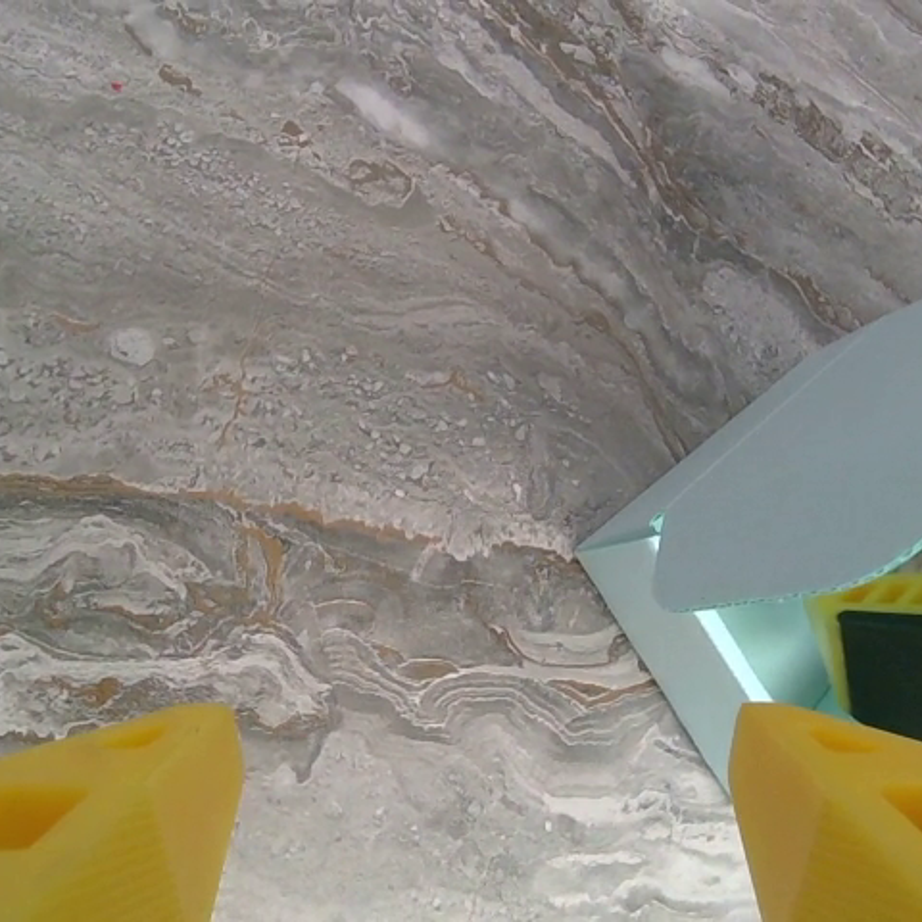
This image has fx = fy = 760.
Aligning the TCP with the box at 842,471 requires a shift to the right.
